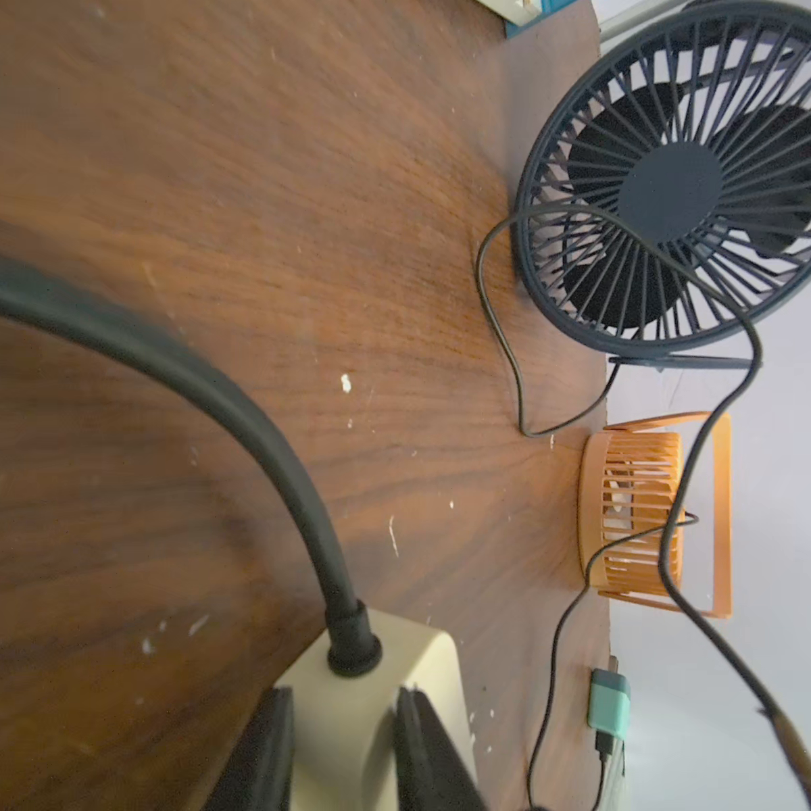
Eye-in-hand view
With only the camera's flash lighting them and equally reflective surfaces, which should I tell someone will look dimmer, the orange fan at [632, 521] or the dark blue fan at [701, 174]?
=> The orange fan
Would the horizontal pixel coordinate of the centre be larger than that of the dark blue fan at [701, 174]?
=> No
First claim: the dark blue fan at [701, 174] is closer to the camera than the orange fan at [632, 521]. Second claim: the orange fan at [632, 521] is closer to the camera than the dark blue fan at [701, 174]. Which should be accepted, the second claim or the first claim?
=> The first claim
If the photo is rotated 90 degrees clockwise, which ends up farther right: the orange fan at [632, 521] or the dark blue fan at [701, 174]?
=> The dark blue fan
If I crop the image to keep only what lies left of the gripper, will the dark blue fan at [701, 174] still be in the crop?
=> No
